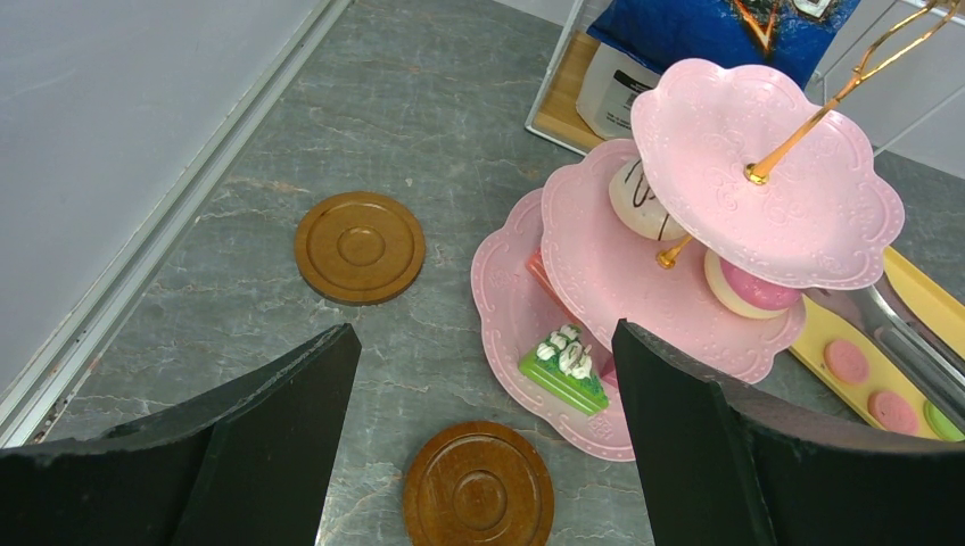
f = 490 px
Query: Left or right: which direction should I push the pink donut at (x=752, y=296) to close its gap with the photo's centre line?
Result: left
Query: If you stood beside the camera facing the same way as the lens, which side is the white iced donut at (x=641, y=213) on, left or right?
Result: right
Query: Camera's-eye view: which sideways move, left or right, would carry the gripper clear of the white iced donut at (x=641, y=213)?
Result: left
